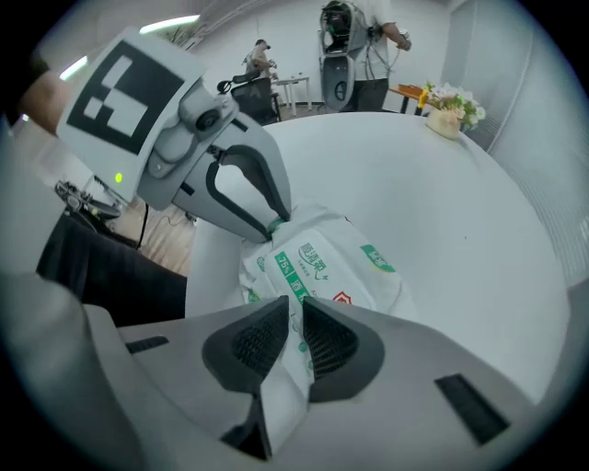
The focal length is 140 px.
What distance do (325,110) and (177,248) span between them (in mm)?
3872

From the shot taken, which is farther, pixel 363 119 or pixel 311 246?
pixel 363 119

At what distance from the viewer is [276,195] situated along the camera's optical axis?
14.1 cm

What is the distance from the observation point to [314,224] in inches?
5.54

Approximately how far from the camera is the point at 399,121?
32.2cm

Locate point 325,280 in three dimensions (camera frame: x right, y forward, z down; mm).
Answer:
(24, 107, 40)

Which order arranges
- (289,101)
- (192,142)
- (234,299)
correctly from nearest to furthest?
(192,142)
(234,299)
(289,101)

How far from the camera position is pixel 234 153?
0.368ft

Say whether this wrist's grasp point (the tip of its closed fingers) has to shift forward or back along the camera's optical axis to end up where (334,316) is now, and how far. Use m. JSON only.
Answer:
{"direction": "back", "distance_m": 0.037}

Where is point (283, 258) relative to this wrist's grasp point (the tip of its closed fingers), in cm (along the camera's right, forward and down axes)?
(-0.4, 1.6, -2.9)

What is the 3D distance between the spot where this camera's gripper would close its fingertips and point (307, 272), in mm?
26

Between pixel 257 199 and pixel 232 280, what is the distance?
13.5 centimetres

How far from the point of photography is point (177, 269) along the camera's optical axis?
130.9 cm

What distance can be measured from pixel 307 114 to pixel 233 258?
11.758 ft

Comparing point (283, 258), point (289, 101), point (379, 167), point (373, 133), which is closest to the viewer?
point (283, 258)

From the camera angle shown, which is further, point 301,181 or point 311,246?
point 301,181

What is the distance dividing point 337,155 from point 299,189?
116 millimetres

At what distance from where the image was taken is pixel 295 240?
131 millimetres

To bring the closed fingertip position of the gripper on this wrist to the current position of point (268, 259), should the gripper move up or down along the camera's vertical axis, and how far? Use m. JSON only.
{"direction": "up", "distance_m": 0.025}

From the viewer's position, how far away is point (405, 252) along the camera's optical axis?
14.7cm

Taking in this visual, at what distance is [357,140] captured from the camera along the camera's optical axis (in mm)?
271

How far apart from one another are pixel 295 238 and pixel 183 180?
109mm

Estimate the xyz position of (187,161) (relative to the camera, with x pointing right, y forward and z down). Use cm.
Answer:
(-8.3, 8.4, -5.3)

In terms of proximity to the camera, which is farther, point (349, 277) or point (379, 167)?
point (379, 167)

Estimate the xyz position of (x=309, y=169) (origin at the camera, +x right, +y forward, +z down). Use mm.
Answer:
(25, 239, -110)

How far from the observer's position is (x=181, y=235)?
4.989 feet

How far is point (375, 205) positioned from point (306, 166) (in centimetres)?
13.8
